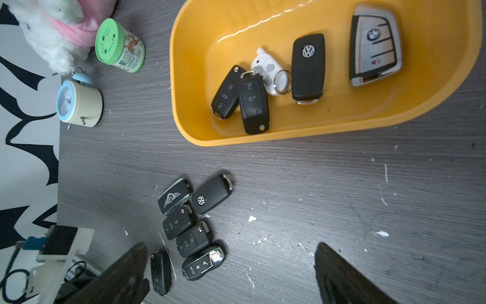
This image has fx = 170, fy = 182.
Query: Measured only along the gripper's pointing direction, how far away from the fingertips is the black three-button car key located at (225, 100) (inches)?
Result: Estimated 6.6 inches.
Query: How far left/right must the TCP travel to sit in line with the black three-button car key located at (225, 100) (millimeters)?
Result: Close to 16 millimeters to the left.
